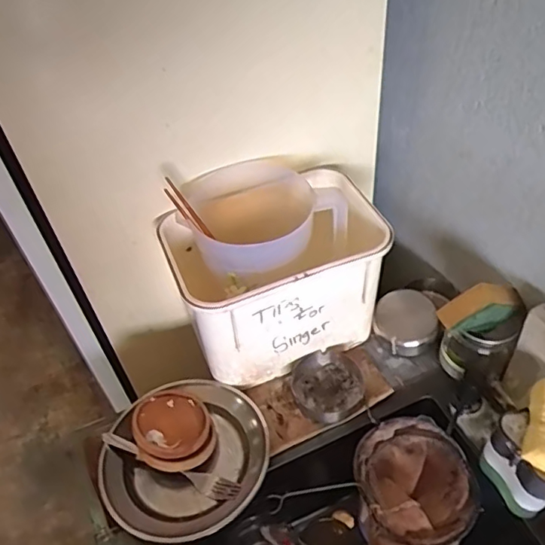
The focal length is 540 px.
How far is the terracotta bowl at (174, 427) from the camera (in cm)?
70.1
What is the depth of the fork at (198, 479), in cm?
68.1
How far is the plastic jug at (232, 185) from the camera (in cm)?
71.6
